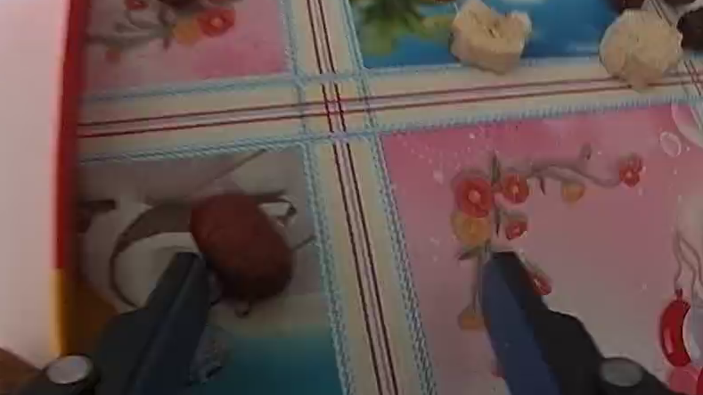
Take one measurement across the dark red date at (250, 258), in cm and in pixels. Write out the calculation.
Actual span ≈ 2.8 cm
Endpoints: (215, 195), (273, 297)
Span in pixels = sqrt((273 - 215)^2 + (297 - 195)^2) = 117 px
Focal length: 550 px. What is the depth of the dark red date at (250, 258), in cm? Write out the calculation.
Depth = focal length * actual span / span in pixels = 550 * 2.8 / 117 = 13.2 cm
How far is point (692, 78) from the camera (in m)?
0.184
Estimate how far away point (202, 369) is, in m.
0.118
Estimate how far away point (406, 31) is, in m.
0.175
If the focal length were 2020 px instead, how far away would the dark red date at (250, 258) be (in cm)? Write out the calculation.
Depth = focal length * actual span / span in pixels = 2020 * 2.8 / 117 = 48.3 cm
